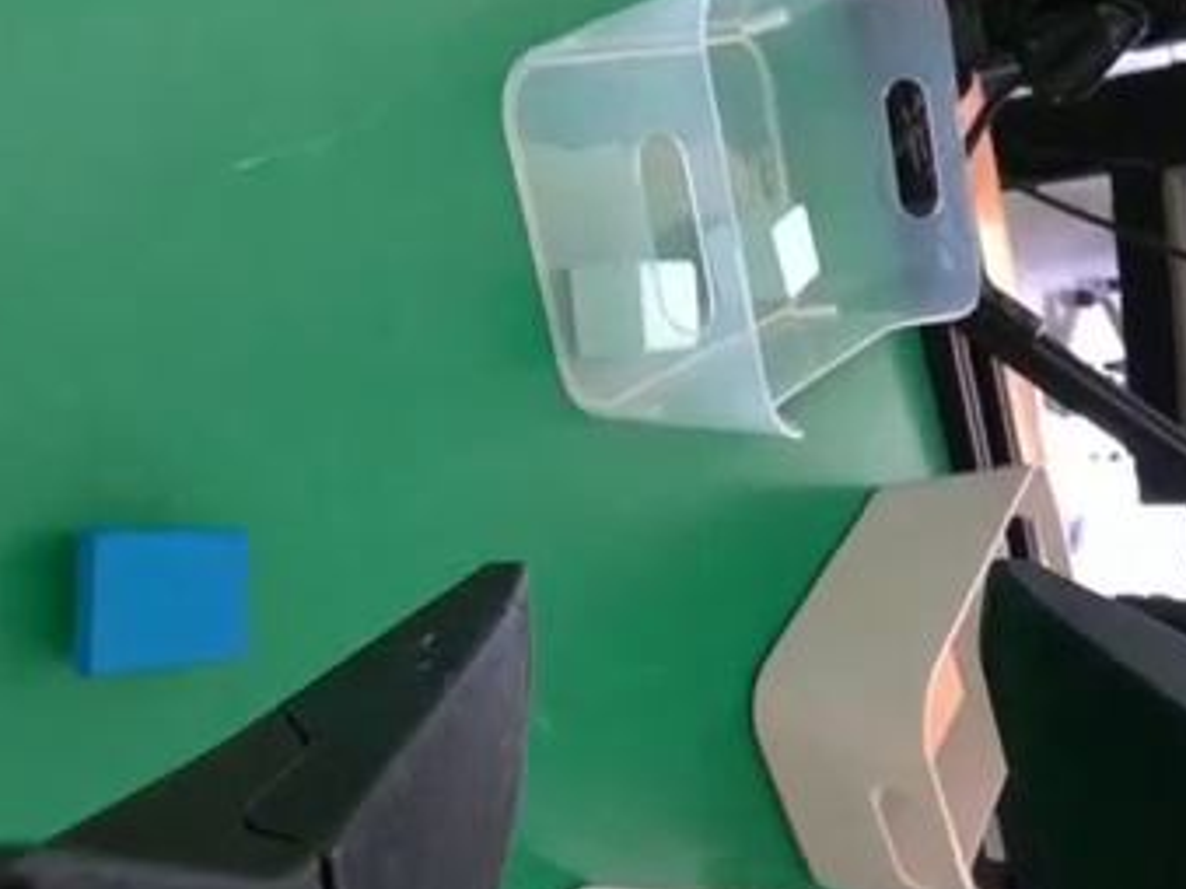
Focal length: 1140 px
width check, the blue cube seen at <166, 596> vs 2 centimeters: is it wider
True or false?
True

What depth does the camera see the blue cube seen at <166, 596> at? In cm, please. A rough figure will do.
24 centimeters

